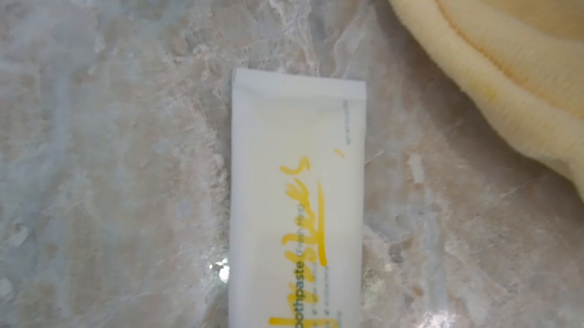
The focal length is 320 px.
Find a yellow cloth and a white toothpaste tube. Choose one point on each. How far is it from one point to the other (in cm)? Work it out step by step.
Yellow cloth: pixel (577, 25), depth ≈ 10.6 cm
White toothpaste tube: pixel (296, 117), depth ≈ 10.3 cm
Offset in the image plane ≈ 9.9 cm
Depth offset = 10.6 - 10.3 = 0.3 cm
Total distance = sqrt(offset in the image plane^2 + depth offset^2) = sqrt(9.9^2 + 0.3^2) = 9.9 cm
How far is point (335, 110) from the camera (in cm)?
10.4
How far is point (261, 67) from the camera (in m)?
0.120
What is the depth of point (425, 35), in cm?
11.1
